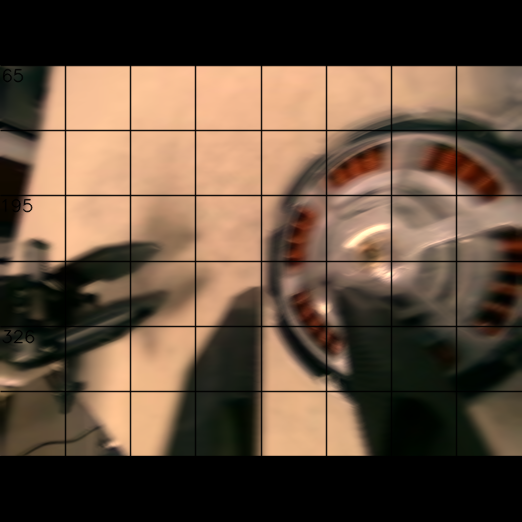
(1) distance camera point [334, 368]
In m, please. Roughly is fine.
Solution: 0.10
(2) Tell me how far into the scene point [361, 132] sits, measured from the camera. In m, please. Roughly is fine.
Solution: 0.11
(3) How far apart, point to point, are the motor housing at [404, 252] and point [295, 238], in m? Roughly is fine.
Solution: 0.04
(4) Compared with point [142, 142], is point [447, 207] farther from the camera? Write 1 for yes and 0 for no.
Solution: 0
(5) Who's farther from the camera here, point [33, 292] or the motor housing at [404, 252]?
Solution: point [33, 292]
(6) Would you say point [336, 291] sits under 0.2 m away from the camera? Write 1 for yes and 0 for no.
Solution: 1
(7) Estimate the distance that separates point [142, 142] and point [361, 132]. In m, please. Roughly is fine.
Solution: 0.20
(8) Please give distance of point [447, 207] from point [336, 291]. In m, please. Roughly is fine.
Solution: 0.04
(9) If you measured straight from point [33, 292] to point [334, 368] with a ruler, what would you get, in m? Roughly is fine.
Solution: 0.17
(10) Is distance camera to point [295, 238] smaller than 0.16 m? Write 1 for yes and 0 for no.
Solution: 1
